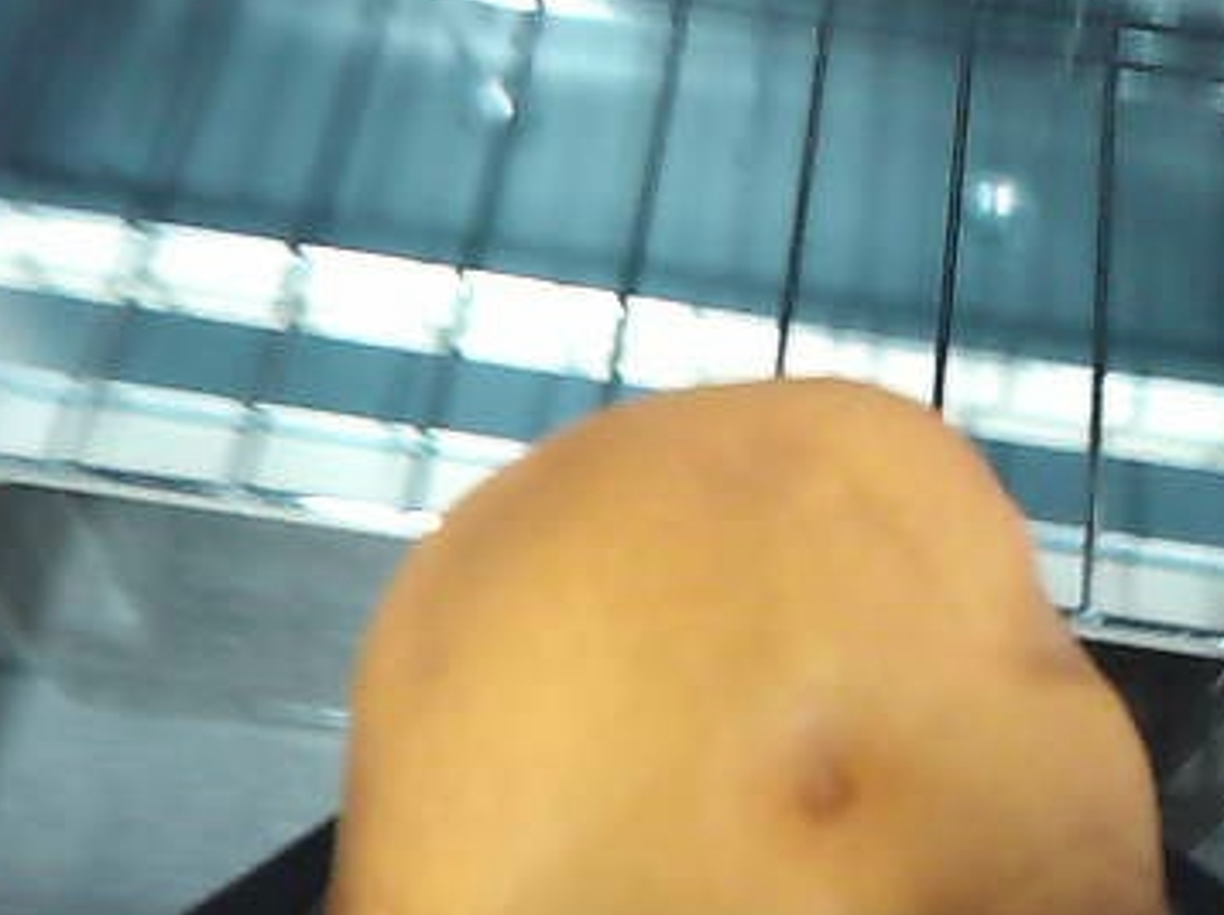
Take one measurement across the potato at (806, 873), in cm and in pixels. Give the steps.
Real size ≈ 5.2 cm
Edges: (337, 873), (1164, 873)
Apparent size = 1164 - 337 = 827 px
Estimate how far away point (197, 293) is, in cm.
25.5
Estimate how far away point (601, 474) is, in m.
0.09
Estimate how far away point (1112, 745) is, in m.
0.10
